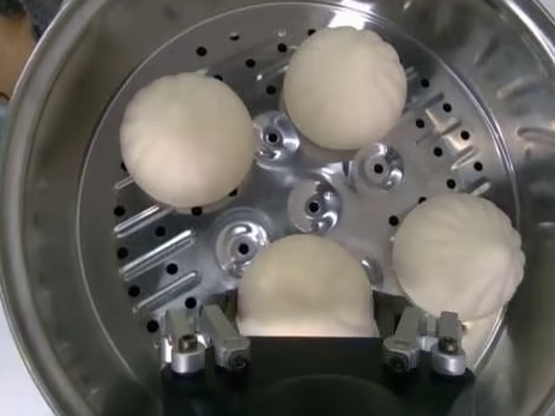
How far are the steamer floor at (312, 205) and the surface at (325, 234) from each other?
Approximately 20 millimetres.
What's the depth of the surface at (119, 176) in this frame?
Approximately 240 millimetres.
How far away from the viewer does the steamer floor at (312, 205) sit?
Approximately 251 millimetres.
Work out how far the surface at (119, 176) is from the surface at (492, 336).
Approximately 247 millimetres.
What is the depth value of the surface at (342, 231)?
Approximately 249 millimetres.
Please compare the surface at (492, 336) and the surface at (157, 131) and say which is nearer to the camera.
The surface at (157, 131).
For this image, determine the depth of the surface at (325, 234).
Approximately 248 millimetres.
